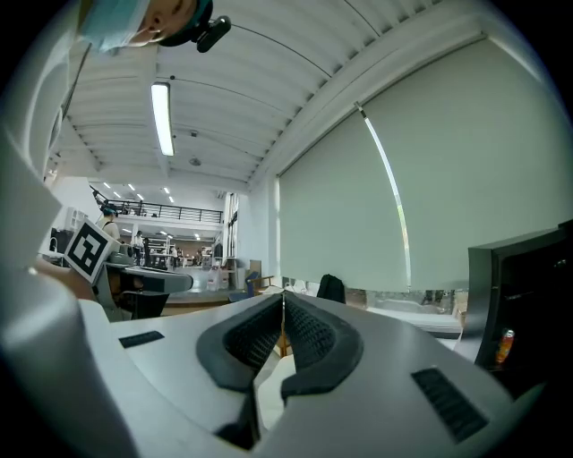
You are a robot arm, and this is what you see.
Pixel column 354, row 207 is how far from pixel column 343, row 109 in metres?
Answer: 1.11 m
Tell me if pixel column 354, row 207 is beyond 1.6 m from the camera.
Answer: no
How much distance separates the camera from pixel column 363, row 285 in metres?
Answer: 1.00 m
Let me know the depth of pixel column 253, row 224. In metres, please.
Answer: 2.71 m
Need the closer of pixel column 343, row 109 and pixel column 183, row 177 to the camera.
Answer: pixel column 343, row 109
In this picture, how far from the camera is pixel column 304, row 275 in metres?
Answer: 1.62 m
